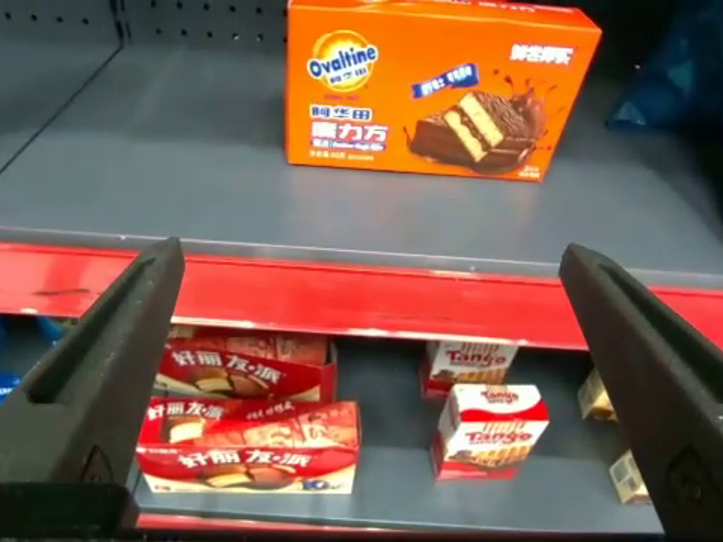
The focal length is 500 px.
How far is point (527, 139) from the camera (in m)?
0.304
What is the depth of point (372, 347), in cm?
68.0
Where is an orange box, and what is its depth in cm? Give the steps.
Pixel: (431, 83)
Edges: (288, 74), (576, 95)
Size in the image = √((576 − 288)² + (95 − 74)²) = 289 px
Real size ≈ 16.7 cm
Depth = focal length × real size / size in the image = 500 × 16.7 / 289 = 28.9 cm
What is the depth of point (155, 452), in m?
0.512
